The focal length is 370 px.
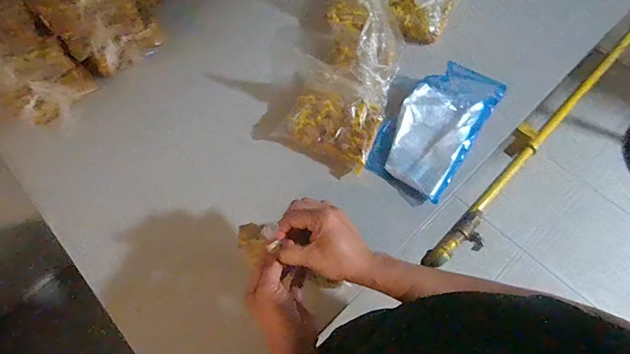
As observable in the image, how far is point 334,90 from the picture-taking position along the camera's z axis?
2.085 ft

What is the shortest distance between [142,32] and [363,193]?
0.49m

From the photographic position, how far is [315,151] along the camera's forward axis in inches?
24.71

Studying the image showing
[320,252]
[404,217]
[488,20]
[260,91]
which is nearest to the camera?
[320,252]

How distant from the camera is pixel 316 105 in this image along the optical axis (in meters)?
0.63

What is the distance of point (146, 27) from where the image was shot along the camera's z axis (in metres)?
0.68

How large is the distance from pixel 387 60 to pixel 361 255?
0.39 metres

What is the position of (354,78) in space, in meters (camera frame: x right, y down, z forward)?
(0.066, -0.163, 0.625)

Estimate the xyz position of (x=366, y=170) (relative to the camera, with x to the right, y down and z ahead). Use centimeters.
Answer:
(8.3, -1.1, 60.8)

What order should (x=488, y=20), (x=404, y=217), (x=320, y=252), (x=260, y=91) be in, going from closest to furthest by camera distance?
(x=320, y=252) → (x=404, y=217) → (x=260, y=91) → (x=488, y=20)

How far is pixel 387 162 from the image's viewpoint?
0.62 meters

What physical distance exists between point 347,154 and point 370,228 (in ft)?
0.44

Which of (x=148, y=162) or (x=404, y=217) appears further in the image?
(x=148, y=162)

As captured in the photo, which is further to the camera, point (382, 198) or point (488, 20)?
point (488, 20)

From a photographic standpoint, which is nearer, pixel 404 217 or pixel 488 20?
pixel 404 217

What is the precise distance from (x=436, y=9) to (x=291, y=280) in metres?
0.56

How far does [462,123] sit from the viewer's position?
639 millimetres

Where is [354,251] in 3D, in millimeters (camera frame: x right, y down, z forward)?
(44, 82, 414)

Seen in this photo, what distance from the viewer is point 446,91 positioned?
65.2 cm

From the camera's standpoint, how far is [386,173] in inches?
23.95

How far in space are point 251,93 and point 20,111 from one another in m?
0.39

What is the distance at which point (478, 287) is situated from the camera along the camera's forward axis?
1.295ft

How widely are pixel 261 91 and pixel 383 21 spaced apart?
251 millimetres
